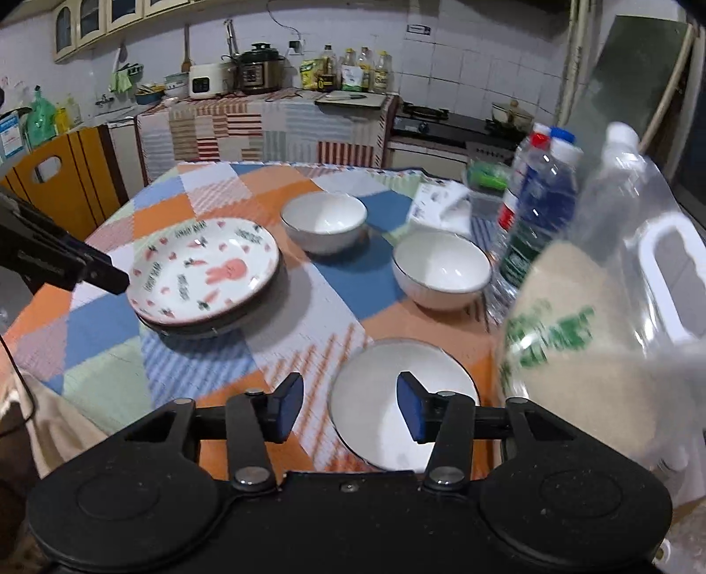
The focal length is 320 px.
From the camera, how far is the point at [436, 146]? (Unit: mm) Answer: roughly 1284 millimetres
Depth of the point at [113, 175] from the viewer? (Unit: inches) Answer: roughly 27 inches
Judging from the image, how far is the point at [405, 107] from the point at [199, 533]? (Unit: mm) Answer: roughly 1724 millimetres
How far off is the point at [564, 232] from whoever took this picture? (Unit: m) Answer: roughly 0.23 metres
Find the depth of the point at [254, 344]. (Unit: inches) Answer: roughly 14 inches
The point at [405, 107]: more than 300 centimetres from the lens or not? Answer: nope
